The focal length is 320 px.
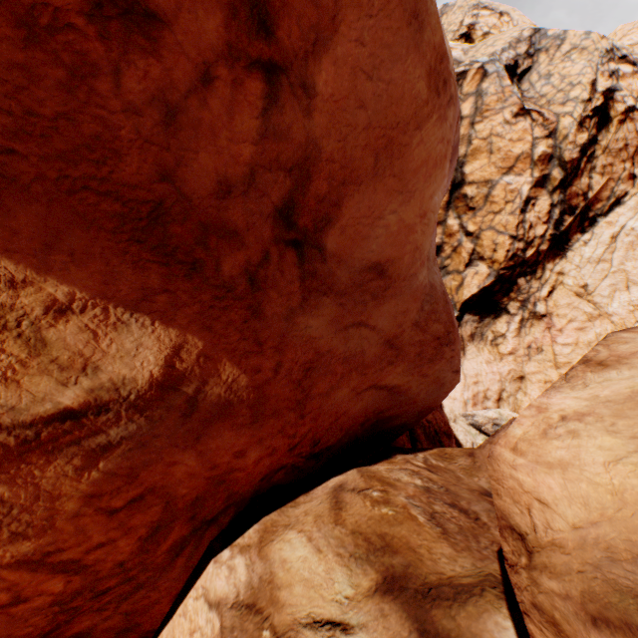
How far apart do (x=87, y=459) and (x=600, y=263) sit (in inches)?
1087

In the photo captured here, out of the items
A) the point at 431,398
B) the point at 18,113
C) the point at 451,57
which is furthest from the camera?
the point at 431,398

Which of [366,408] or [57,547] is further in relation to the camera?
[366,408]

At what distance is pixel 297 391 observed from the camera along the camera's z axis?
160 inches

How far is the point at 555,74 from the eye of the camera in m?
18.9

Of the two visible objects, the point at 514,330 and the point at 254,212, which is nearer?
the point at 254,212

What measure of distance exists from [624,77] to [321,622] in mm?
28535

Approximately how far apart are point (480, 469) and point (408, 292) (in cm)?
318

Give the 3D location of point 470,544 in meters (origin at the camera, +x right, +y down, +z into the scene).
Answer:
(1.62, 2.42, 3.42)

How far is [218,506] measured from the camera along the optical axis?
4180 mm

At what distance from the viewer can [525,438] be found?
2.01m

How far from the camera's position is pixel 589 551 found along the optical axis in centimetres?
139

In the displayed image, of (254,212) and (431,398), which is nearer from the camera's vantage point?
(254,212)

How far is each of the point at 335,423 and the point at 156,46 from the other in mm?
4802

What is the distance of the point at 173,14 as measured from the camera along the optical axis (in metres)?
2.05

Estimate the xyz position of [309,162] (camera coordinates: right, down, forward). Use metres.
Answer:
(-0.09, -1.50, 3.07)

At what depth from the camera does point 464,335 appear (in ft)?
72.8

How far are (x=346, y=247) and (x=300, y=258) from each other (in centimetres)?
66

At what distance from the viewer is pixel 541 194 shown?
19.6 meters

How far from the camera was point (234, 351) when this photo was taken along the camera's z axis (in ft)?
10.8

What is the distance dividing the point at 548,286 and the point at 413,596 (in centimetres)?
2390

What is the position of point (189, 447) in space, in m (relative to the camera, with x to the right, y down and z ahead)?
(-1.35, 1.34, 3.34)

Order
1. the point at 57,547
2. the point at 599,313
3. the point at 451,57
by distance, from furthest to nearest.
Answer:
the point at 599,313, the point at 451,57, the point at 57,547
